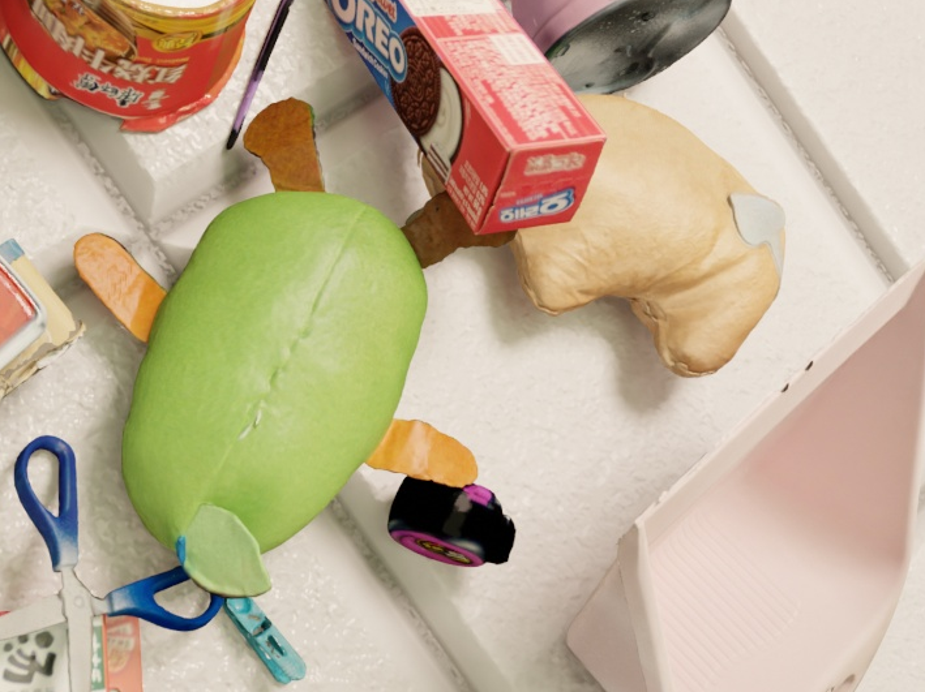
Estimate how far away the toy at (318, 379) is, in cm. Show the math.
Endpoints: (268, 105), (268, 588)
Physical size ≈ 23.6 cm
Apparent size = 588 - 105 = 483 px
Focal length ≈ 1200 px
Depth = focal length * physical size / apparent size = 1200 * 23.6 / 483 = 58.6 cm
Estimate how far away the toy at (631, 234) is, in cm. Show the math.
Endpoints: (515, 234), (743, 343)
Physical size ≈ 14.1 cm
Apparent size = sqrt((743 - 515)^2 + (343 - 234)^2) = 253 px
Depth = focal length * physical size / apparent size = 1200 * 14.1 / 253 = 66.9 cm
